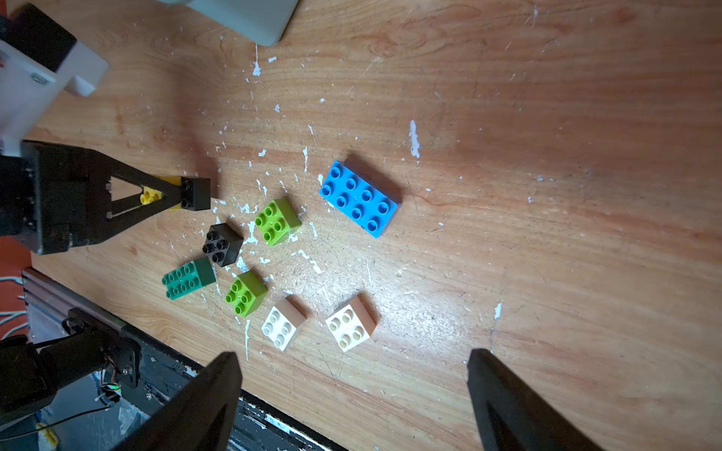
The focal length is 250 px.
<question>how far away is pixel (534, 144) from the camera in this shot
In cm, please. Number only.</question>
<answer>17.4</answer>
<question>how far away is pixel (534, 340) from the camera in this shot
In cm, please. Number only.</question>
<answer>18.7</answer>
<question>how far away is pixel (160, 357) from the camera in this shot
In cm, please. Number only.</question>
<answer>37.8</answer>
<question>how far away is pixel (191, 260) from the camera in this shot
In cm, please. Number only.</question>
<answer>32.5</answer>
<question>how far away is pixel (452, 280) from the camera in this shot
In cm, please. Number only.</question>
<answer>20.4</answer>
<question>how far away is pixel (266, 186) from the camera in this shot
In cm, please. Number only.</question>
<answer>26.6</answer>
